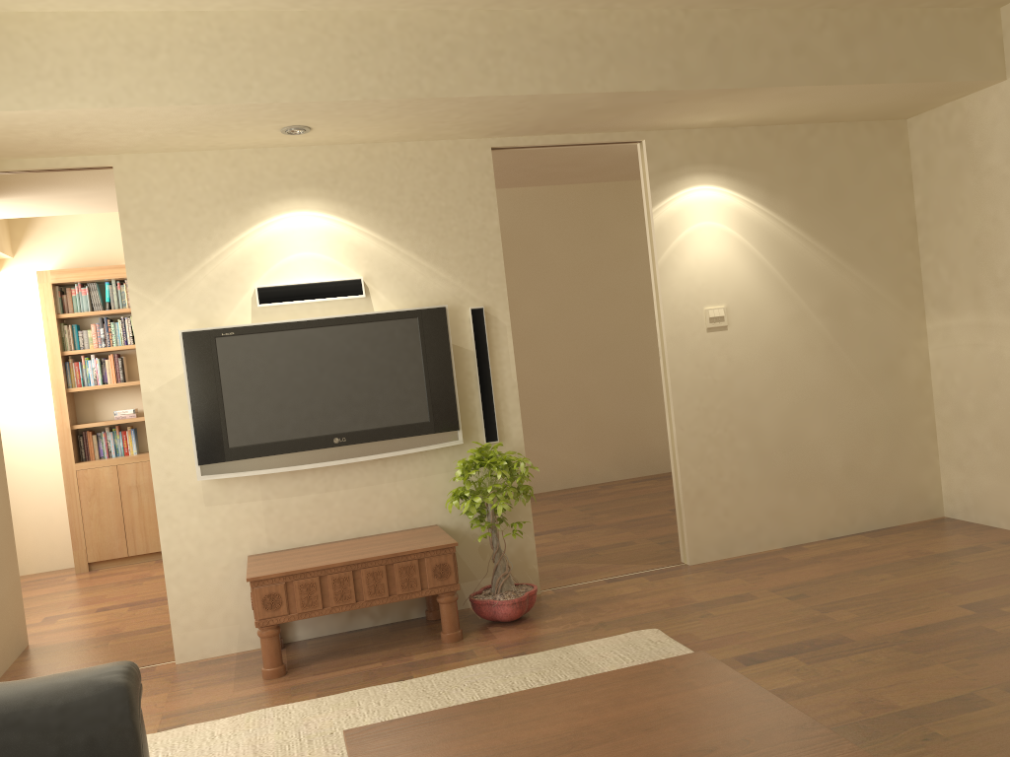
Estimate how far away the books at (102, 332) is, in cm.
726.5
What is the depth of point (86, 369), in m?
7.215
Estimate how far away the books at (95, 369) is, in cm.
724.1
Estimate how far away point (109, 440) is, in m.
7.301
